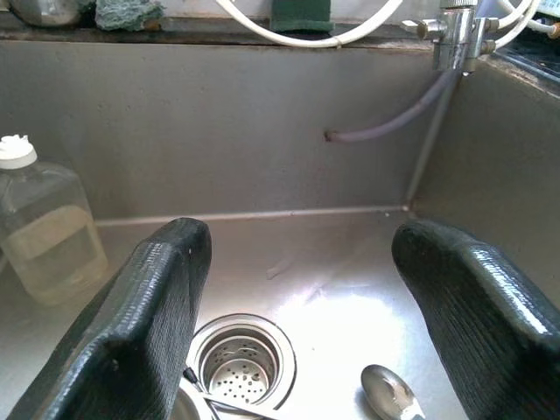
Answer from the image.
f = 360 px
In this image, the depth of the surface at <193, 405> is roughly 252 mm.
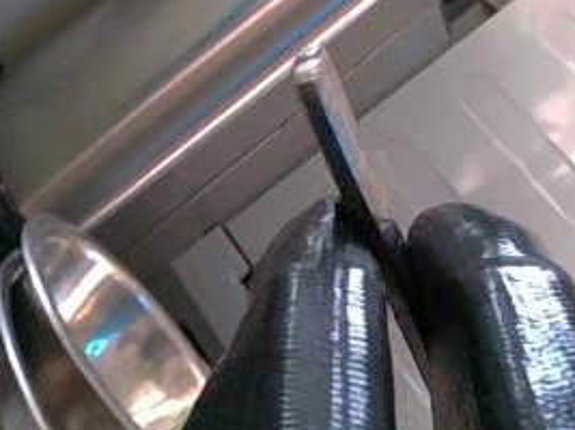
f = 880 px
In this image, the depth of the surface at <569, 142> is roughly 642 mm.
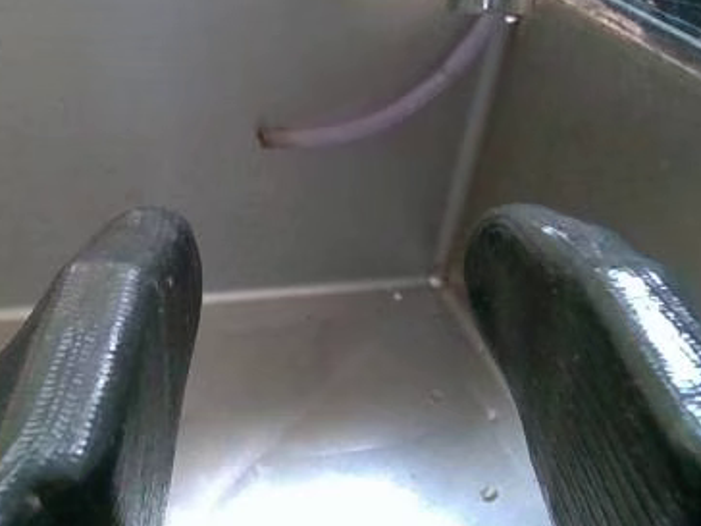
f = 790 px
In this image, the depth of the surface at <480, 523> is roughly 391 mm.
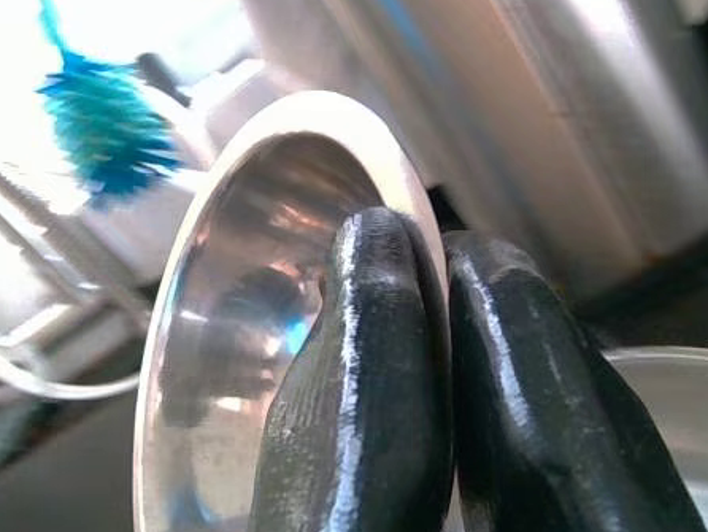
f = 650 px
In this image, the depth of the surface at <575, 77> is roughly 221 mm.
